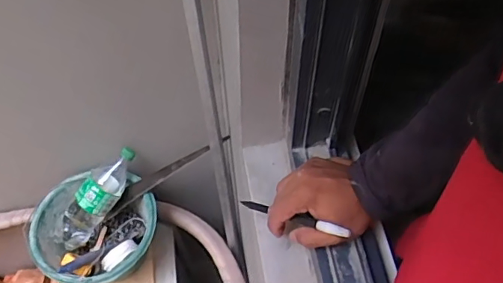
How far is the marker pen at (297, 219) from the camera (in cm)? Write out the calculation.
Opposite edges: (241, 200), (350, 235)
Actual span across the view ≈ 13.2 cm
Apparent span = √((350 − 241)² + (235 − 200)²) = 114 px
Focal length ≈ 510 px
Depth = focal length × actual span ÷ apparent span = 510 × 13.2 ÷ 114 = 59.1 cm
